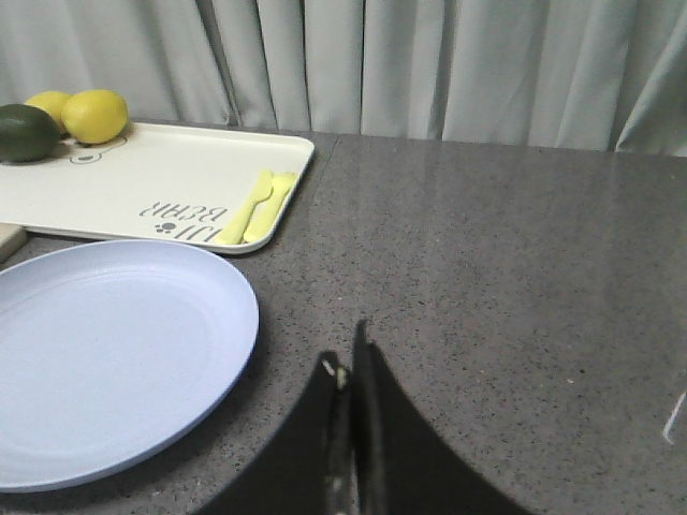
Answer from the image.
> Is the gripper's horizontal pixel coordinate larger or smaller than the yellow plastic knife at (230, 235)'s, when x is measured from the left edge of the camera image?
larger
> Which way, right or left, should a helper shove the yellow plastic knife at (230, 235), as seen by the camera, so the gap between it and the gripper shrinks?
right
